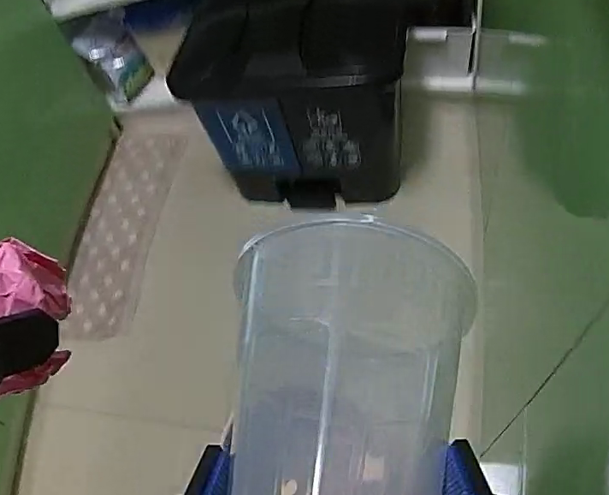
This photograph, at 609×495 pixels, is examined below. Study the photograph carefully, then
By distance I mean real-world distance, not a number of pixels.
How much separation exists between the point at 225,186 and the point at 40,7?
0.622 metres

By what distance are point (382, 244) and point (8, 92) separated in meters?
1.089

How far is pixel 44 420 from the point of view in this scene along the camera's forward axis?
993 millimetres

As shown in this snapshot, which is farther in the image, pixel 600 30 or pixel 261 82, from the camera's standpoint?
pixel 261 82

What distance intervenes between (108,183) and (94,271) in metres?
0.258

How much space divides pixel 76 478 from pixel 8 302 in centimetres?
95.8

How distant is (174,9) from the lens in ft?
3.668

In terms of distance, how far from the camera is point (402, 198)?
43.08 inches

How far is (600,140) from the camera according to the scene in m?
0.251

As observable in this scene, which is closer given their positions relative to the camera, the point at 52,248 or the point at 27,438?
the point at 27,438

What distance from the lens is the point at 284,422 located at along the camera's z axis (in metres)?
0.098

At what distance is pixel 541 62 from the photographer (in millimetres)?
402

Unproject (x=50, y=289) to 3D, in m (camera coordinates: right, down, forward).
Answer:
(-0.081, 0.011, 0.154)

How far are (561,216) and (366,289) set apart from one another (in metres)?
0.297

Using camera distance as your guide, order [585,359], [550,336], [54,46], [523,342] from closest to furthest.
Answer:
1. [585,359]
2. [550,336]
3. [523,342]
4. [54,46]

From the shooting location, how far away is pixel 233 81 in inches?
32.89

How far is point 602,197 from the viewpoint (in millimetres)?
252

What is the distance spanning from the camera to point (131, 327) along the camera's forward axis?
106.4 cm

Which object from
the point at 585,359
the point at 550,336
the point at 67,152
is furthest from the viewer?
the point at 67,152

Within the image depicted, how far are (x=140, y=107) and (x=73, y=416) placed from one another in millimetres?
786

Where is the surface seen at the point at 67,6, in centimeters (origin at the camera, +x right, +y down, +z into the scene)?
(-54.8, -57.6, 104.6)

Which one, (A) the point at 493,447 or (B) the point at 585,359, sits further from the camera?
(A) the point at 493,447

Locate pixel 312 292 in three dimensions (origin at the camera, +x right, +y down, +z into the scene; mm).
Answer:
(2, 9, 109)
